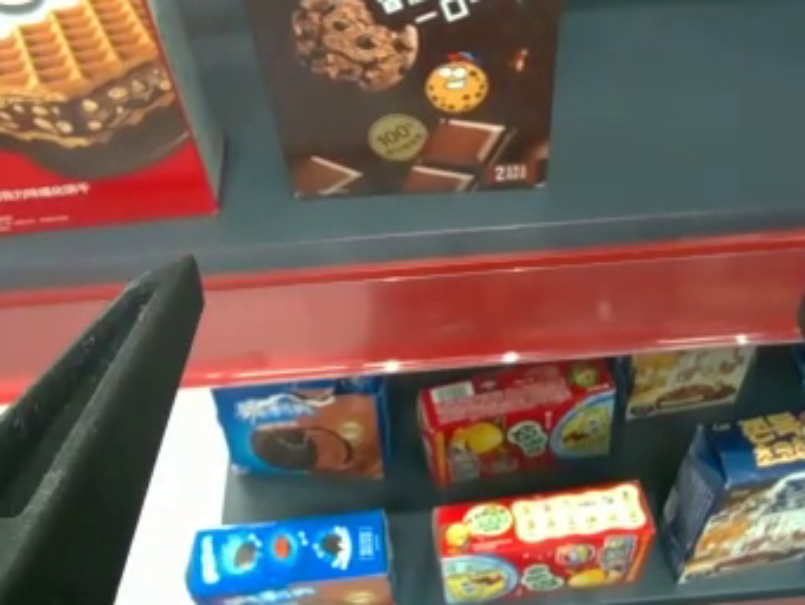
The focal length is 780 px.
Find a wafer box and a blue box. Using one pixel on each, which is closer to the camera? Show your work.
Wafer box: at (22, 100), depth ≈ 21.0 cm
Blue box: at (284, 575), depth ≈ 47.1 cm
Depths: 21.0 < 47.1
Answer: wafer box
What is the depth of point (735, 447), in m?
0.44
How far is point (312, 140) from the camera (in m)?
0.23
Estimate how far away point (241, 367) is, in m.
0.25
